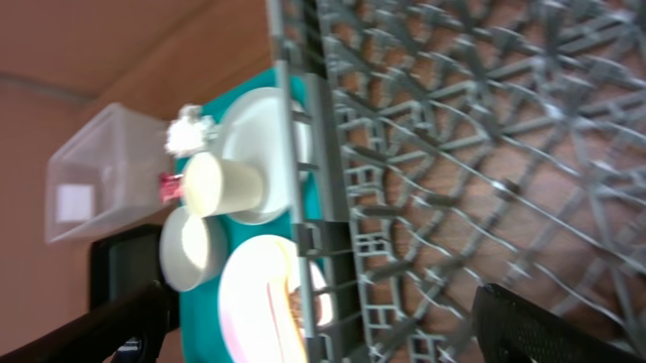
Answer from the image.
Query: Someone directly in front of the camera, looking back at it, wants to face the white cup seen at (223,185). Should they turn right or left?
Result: Right
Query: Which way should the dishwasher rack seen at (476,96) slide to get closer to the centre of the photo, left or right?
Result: Left
